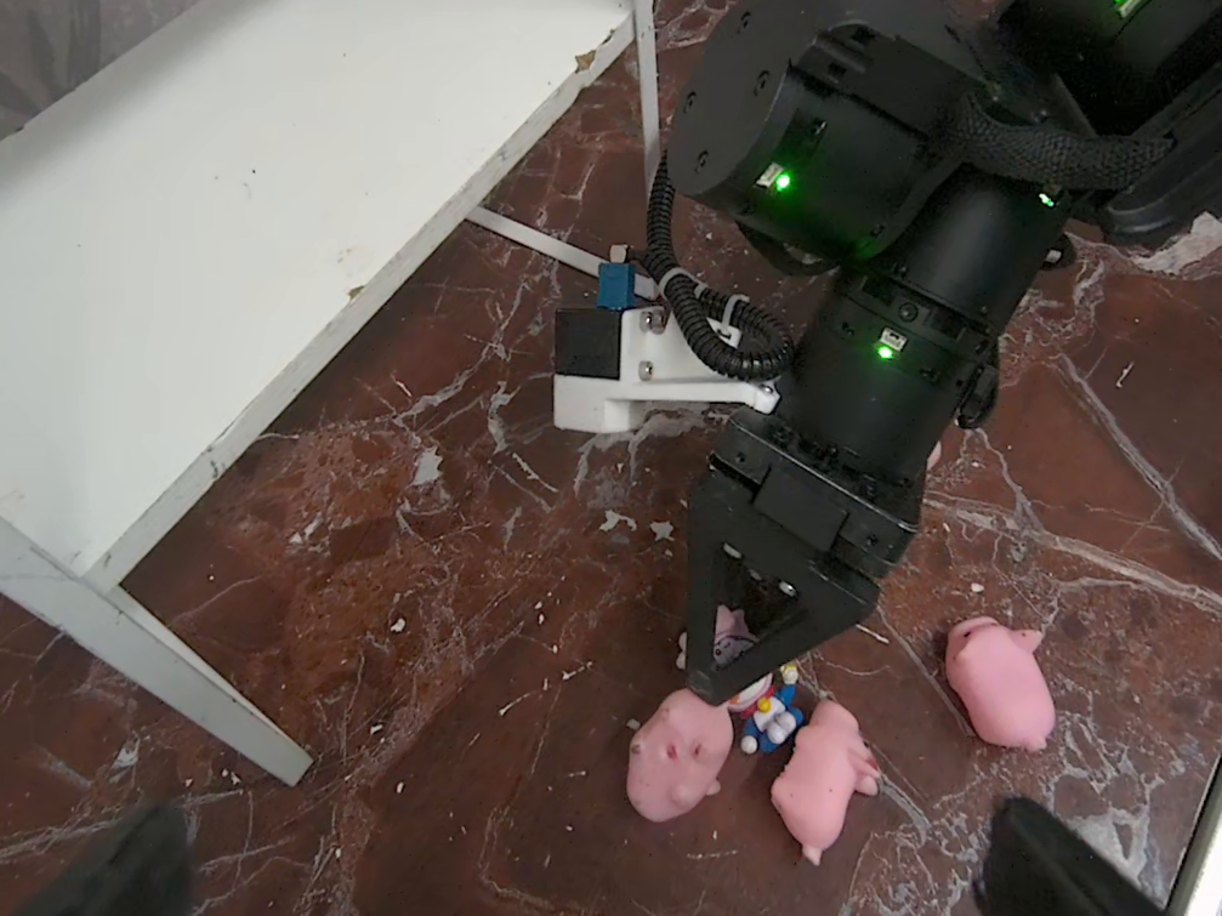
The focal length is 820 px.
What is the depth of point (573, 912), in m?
0.301
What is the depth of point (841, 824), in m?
0.291
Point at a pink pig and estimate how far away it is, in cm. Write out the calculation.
Position in the image: (836, 766)
Edges: (785, 824), (860, 733)
Size in pixels = sqrt((860 - 785)^2 + (824 - 733)^2) = 118 px
Real size: about 4.0 cm
Depth = focal length * real size / size in pixels = 820 * 4.0 / 118 = 27.8 cm
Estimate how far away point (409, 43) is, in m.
0.340
